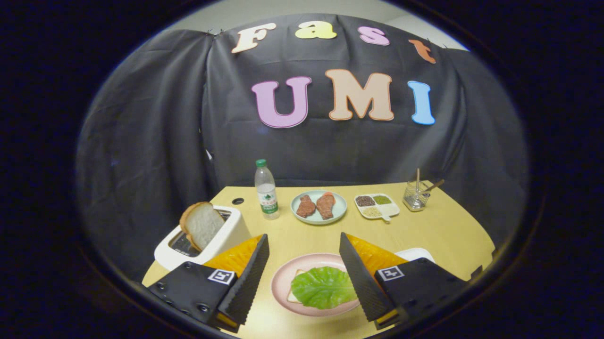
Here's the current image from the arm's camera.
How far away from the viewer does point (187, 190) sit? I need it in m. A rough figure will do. about 0.65 m
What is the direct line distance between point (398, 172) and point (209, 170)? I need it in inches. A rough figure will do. about 43 in
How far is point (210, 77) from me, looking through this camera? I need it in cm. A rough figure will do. about 61 cm
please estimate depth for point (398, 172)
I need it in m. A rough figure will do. about 0.78 m
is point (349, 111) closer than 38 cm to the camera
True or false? false
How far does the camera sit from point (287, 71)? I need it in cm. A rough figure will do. about 63 cm
